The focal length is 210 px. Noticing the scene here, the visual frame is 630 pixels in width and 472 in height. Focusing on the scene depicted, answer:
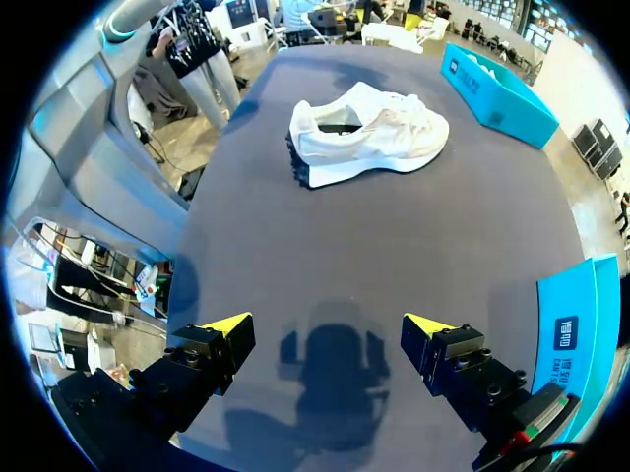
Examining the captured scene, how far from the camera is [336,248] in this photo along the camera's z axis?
0.902 ft

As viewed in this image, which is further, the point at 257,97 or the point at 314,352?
the point at 257,97

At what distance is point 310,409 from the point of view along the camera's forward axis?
0.656ft

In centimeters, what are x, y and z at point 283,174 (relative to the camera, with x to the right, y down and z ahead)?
(-7.6, -11.2, 32.5)

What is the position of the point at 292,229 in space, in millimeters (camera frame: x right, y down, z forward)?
(-51, -18, 289)

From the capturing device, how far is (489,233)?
268 millimetres

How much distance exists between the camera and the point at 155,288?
2.235 feet

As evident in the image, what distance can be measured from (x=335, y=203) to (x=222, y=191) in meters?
0.200

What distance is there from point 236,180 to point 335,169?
179 mm

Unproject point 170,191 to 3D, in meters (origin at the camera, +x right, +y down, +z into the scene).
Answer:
(-0.558, -0.179, 0.559)

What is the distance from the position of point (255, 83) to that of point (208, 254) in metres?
0.553

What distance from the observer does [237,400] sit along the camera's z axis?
20.4 cm

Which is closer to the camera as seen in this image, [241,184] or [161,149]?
[241,184]

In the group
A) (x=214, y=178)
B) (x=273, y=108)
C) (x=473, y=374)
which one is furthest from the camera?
(x=273, y=108)

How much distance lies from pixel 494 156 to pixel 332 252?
0.429 metres

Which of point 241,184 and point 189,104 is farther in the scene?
point 189,104

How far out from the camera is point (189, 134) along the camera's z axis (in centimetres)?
161.4

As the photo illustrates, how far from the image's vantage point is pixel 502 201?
288 mm

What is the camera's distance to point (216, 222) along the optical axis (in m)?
0.302

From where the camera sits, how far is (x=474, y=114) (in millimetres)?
379

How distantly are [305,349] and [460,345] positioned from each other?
0.696ft

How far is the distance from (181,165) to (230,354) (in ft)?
6.622

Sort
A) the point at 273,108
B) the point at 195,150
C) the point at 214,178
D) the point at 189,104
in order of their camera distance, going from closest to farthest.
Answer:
the point at 214,178
the point at 273,108
the point at 195,150
the point at 189,104
